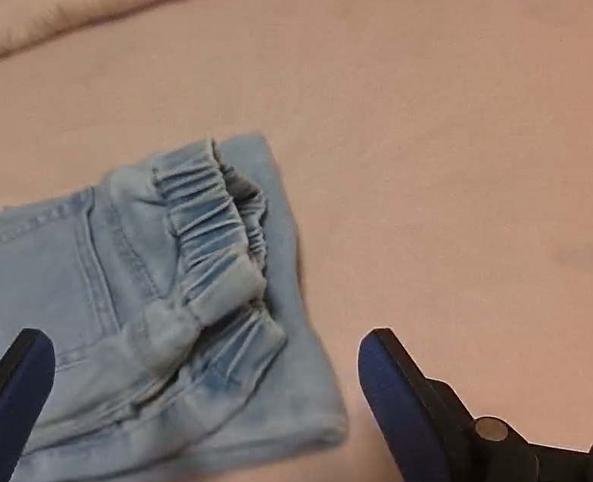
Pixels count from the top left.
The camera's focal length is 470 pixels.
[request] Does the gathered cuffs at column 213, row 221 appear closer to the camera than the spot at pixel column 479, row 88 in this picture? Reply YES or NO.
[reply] YES
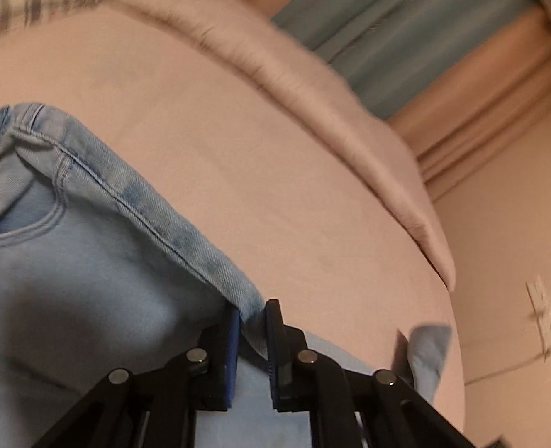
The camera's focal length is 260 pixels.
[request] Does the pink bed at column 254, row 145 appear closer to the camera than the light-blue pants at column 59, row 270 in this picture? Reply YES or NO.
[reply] NO
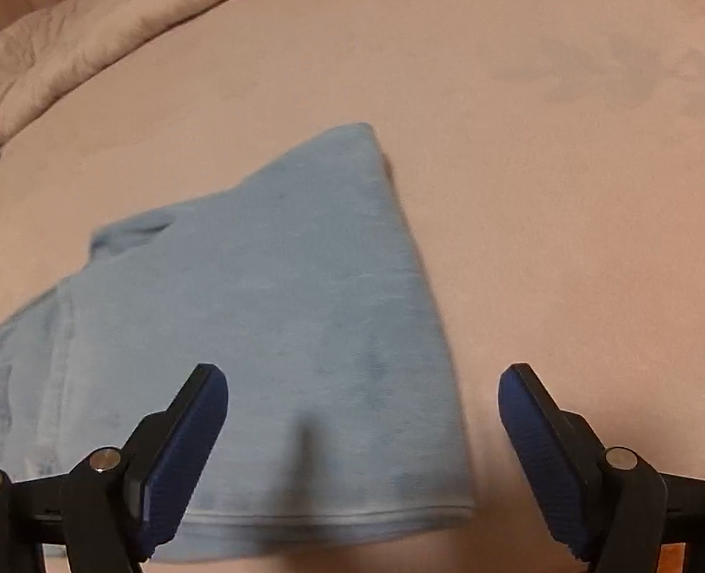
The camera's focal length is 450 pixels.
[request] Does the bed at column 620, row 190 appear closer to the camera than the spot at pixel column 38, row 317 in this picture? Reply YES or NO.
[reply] YES
